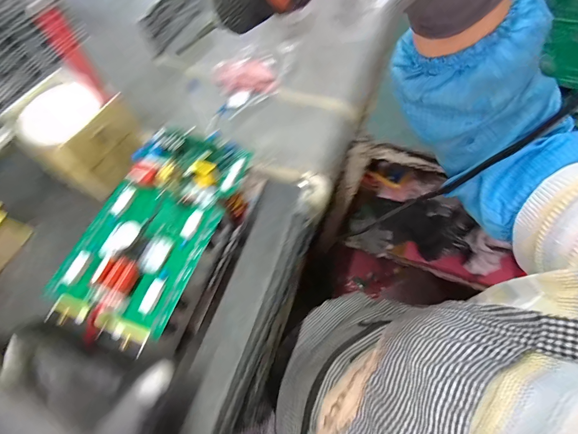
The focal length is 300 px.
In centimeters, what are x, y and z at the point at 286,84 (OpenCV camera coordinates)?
(-0.5, -25.0, 56.2)

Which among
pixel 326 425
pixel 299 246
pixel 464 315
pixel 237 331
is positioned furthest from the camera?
pixel 299 246

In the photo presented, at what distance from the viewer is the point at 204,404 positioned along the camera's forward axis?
0.324 meters

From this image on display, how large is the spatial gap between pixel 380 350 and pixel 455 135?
20.8 centimetres

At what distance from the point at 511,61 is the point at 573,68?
577 mm

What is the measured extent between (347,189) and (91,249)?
469mm

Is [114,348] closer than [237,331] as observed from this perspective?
Yes

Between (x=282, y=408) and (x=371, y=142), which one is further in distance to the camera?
(x=371, y=142)

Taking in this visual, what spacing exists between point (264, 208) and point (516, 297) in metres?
0.298

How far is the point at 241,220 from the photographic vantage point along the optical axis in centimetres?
40.4

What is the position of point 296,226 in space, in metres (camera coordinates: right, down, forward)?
(0.010, 0.013, 0.421)

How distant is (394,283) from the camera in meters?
1.205

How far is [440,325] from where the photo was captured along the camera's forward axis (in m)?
0.243

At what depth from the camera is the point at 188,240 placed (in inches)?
12.10

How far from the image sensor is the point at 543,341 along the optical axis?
186 millimetres

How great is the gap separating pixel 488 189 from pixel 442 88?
113mm

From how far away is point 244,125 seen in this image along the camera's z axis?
20.00 inches

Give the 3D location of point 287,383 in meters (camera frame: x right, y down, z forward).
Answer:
(-0.002, 0.257, 0.460)

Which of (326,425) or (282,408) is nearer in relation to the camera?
(326,425)

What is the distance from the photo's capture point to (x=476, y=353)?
0.205 metres

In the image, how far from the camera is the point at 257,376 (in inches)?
13.77

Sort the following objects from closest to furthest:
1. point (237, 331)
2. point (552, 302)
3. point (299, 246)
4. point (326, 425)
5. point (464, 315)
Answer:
1. point (552, 302)
2. point (464, 315)
3. point (326, 425)
4. point (237, 331)
5. point (299, 246)

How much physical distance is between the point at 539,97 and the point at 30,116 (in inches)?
21.30
